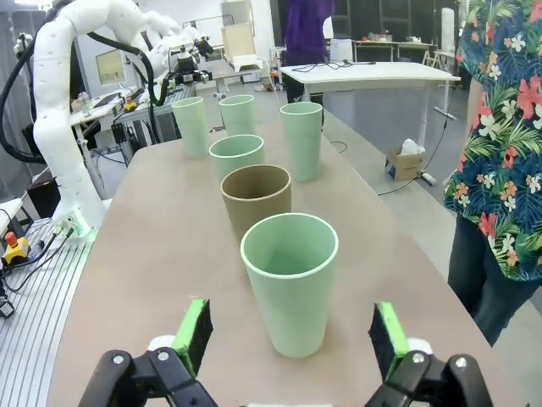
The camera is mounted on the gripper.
> Is the mint cup at (289, 250)'s width under 0.05 m?
No
> What's the as-the-crow-flies distance from the brown cup at (264, 198) to the mint cup at (289, 250) (metres)?
0.06
